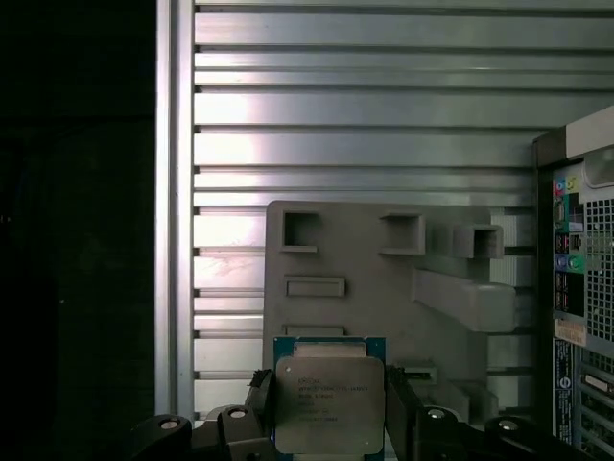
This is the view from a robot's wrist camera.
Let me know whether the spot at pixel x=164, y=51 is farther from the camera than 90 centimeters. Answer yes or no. no
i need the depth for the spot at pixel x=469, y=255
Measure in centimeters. about 32.9 centimeters
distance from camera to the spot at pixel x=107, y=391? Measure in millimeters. about 1200 millimeters
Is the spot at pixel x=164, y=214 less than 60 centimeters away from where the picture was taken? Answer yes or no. yes
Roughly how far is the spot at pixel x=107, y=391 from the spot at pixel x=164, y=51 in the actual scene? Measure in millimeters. about 1179 millimeters
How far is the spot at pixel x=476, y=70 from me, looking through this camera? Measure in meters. about 0.376 meters
